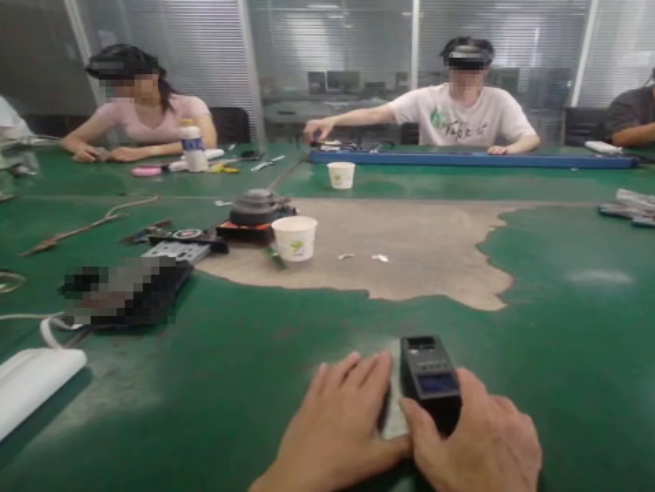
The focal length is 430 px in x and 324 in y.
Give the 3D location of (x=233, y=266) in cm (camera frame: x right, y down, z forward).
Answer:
(-15.0, 4.0, 76.9)

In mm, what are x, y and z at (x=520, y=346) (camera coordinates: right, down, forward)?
(238, 161, 519)

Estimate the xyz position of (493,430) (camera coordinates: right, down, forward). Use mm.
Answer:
(129, 183, 338)

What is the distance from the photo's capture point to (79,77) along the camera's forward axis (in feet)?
15.198

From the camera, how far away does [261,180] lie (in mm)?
1347

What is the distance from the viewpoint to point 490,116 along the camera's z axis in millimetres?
1702

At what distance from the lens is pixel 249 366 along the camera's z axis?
523mm

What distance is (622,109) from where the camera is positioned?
1697 mm

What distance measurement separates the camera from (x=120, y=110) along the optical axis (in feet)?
6.489

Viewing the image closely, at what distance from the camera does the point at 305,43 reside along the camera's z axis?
7376 millimetres

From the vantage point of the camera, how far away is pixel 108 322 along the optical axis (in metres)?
0.622

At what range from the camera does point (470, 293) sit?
25.24 inches
